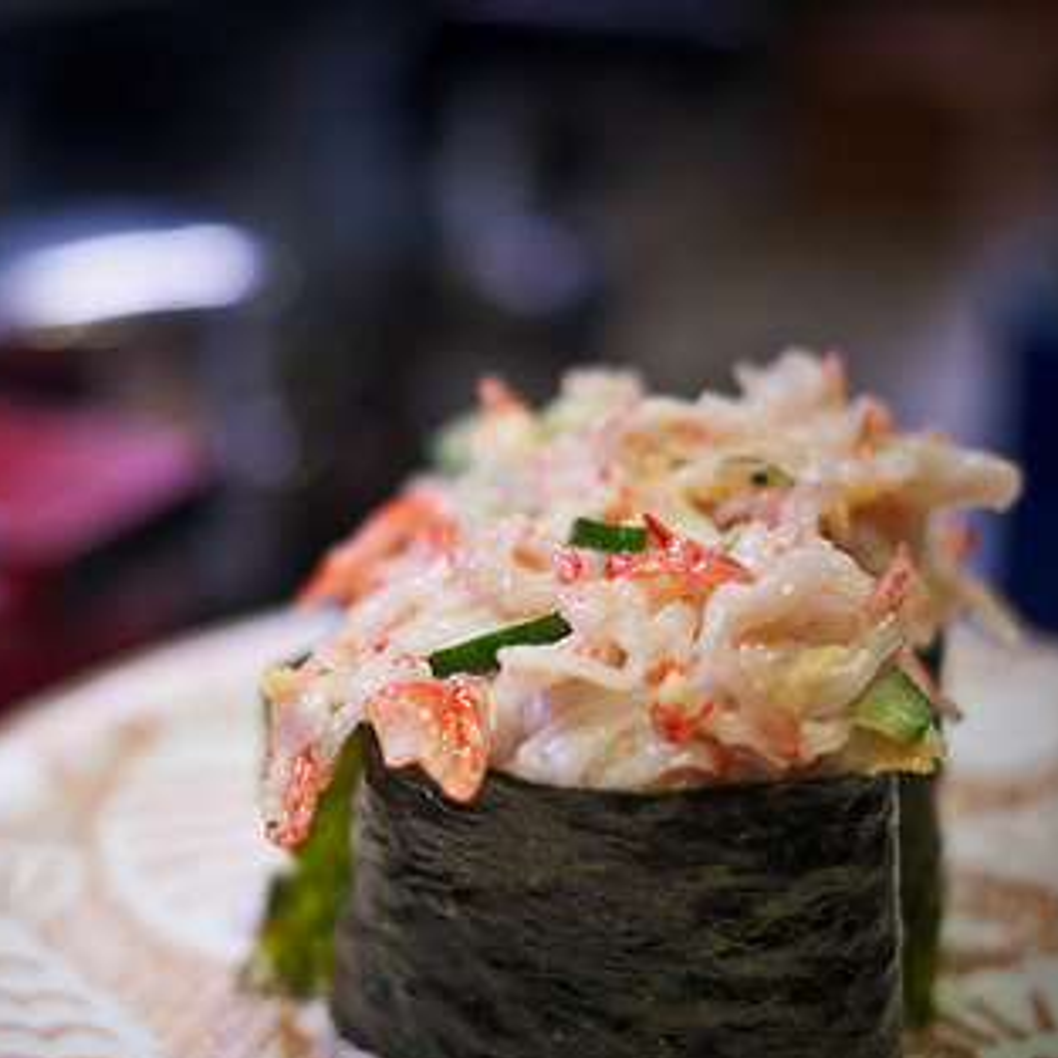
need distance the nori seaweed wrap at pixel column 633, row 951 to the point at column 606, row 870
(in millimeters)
They're about 7 millimeters apart.

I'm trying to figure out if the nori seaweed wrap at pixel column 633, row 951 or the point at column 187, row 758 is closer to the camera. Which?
Going with the nori seaweed wrap at pixel column 633, row 951.

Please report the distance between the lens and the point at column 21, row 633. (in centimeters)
24.5 centimeters or so.

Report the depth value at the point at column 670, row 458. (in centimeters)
18.9 centimeters, roughly.

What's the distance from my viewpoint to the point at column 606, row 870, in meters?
0.170 meters or so.

